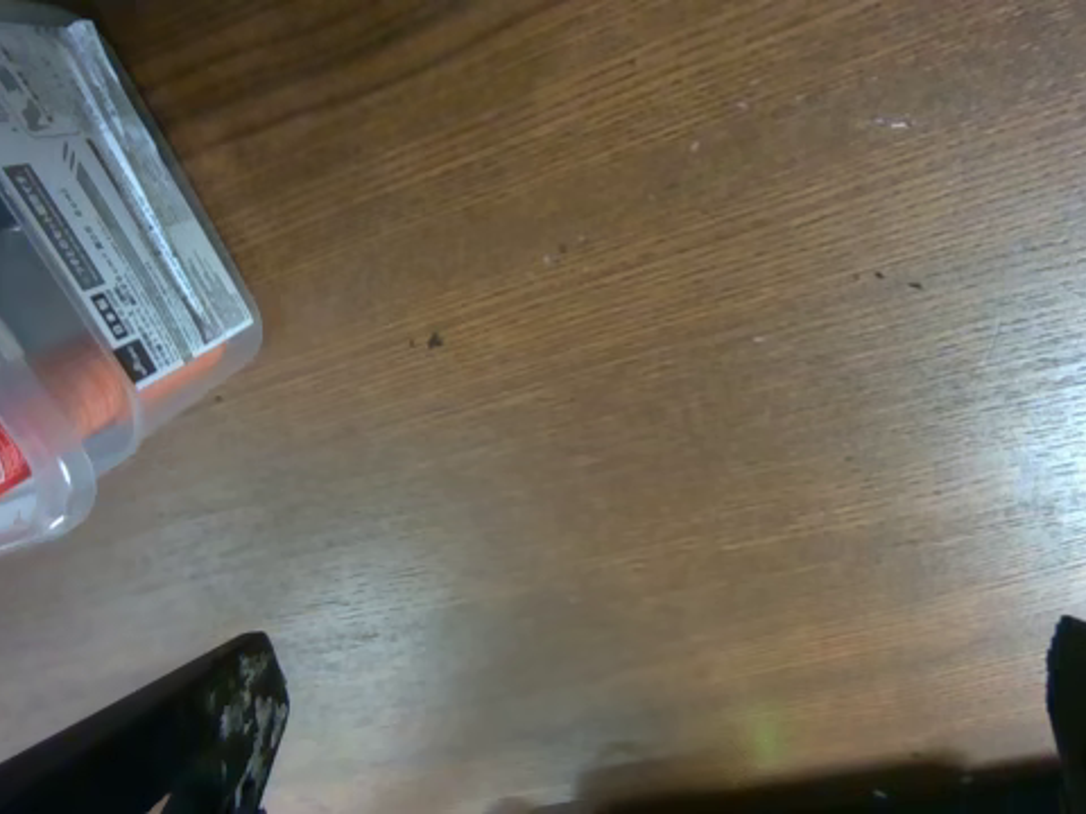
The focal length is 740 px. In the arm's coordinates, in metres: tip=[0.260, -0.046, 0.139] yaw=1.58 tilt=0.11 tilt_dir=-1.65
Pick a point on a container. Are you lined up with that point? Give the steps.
Container: pixel (87, 308)
Going straight down, the gripper lands at: (691, 326)
Error right in the image ≈ -0.146 m
Error up in the image ≈ 0.018 m
Image right, in the arm's axes = (cos(yaw), sin(yaw)) = (cos(1.58), sin(1.58)) = (-0.009, 1.000)
Image up, in the arm's axes = (-sin(yaw), cos(yaw)) = (-1.000, -0.009)
Move = error right × image right + error up × image up = -0.146 × (-0.009, 1.000) + 0.018 × (-1.000, -0.009) = (-0.017, -0.146) m
Target = tip + move = (0.260, -0.046) + (-0.017, -0.146) = (0.243, -0.192) m
Length of the move = √((-0.017)² + (-0.146)²) = 0.147 m
Lined up (within 0.02 m)? 0.147 ≥ 0.02, so no
